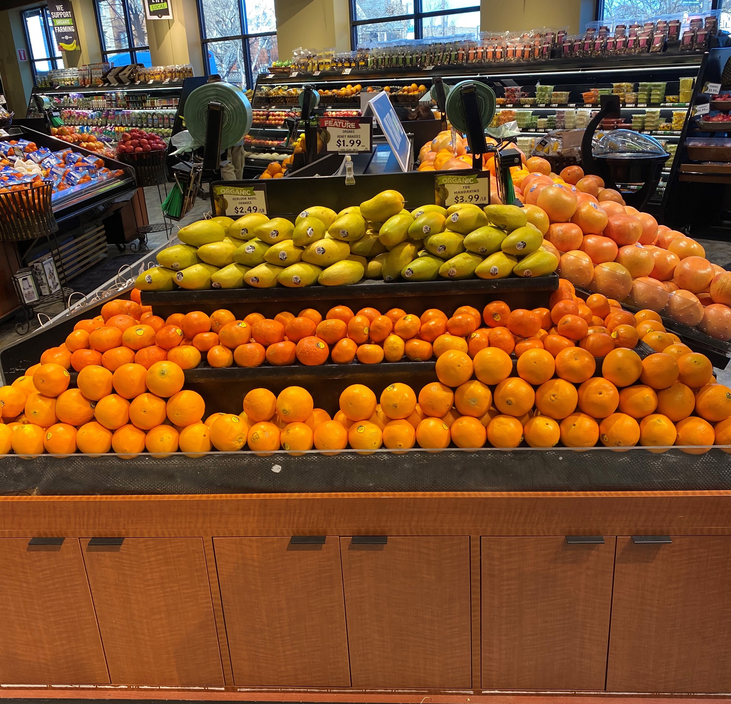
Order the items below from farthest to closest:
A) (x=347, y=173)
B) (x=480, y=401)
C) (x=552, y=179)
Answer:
(x=552, y=179), (x=347, y=173), (x=480, y=401)

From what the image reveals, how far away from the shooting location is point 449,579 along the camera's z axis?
5.27 ft

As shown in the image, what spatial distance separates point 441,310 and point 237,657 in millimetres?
1160

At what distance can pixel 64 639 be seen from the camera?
1.75m

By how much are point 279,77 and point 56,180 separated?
426 cm

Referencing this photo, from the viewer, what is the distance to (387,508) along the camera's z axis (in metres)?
1.56

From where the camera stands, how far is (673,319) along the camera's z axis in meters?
2.07

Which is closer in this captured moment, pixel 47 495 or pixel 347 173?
pixel 47 495

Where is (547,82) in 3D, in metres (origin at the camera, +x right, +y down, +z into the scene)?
(2.18, -3.22, 7.28)

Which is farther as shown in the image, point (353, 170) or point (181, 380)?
point (353, 170)

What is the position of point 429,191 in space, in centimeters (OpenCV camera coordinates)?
(22, -55, 209)

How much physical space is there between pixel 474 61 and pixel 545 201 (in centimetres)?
627

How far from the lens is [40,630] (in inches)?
68.7

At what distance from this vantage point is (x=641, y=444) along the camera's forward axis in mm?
1595

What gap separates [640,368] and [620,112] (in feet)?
19.1

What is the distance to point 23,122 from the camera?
6.93 meters

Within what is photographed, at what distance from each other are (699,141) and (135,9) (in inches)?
499

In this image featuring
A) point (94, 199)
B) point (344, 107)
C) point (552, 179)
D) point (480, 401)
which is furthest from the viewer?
point (344, 107)

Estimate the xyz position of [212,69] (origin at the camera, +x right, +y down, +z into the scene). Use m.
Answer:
(-3.23, -5.97, 12.89)

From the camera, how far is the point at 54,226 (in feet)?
16.1

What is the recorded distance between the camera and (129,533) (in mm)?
1645

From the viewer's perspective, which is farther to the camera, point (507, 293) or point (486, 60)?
point (486, 60)

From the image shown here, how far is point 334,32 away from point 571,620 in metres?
10.7
